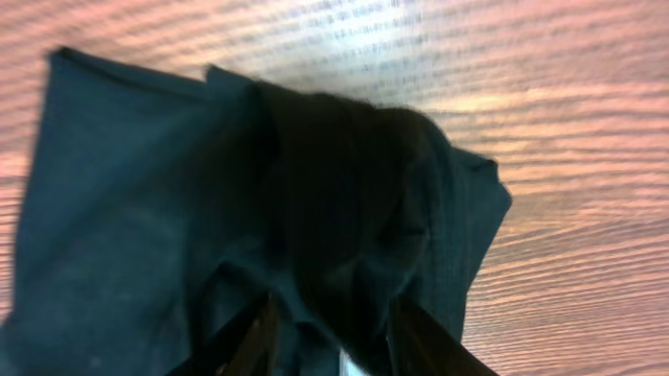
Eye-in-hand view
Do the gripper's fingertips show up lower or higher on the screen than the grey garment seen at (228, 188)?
In the 2D image, the gripper's fingertips appear lower than the grey garment seen at (228, 188).

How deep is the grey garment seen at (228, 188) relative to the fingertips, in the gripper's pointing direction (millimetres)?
Looks like 69 mm.

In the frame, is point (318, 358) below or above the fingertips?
Point (318, 358) appears below the fingertips in the frame.

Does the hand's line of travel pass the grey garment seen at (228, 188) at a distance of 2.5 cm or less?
no

